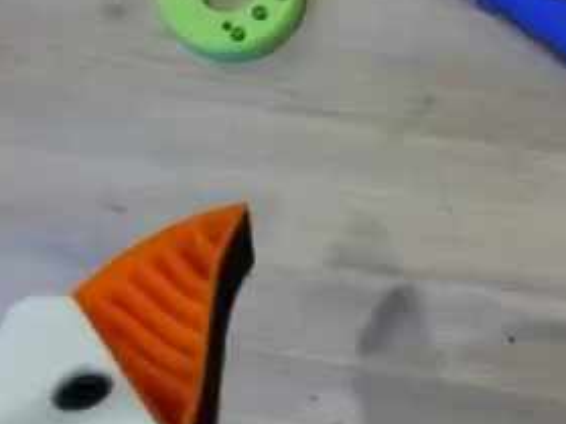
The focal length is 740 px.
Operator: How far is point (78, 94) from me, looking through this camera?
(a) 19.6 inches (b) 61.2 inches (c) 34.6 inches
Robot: (a)
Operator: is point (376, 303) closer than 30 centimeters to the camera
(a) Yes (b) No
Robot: (b)
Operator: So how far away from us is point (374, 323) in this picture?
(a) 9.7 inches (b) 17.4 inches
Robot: (b)
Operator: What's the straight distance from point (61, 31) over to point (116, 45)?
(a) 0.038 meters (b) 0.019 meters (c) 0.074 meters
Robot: (a)
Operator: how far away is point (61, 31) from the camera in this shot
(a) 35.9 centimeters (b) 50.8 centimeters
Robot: (b)
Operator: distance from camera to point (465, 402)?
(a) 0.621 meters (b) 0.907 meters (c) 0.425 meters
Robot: (c)
